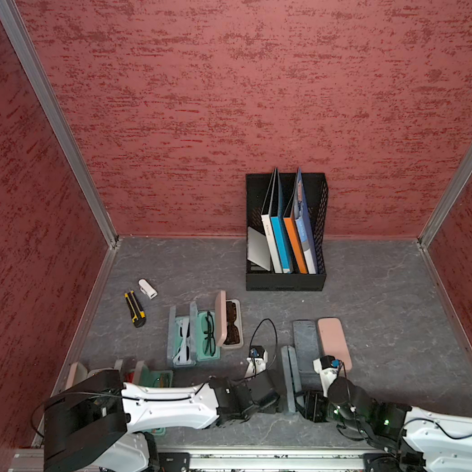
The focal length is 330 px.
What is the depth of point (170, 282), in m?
1.103
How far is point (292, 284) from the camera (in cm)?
106.3
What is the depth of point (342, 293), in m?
1.082
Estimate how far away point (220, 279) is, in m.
1.112
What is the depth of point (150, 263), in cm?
116.4
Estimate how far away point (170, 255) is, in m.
1.187
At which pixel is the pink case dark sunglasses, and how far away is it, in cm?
(228, 316), 100.8 cm
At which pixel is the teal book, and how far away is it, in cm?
(286, 254), 97.1 cm
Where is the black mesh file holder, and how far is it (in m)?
(256, 280), 1.041 m
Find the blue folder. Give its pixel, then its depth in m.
(309, 249), 0.945 m
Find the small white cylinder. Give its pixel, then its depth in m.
(145, 288), 1.052 m
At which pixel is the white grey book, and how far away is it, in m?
(276, 263), 1.000 m
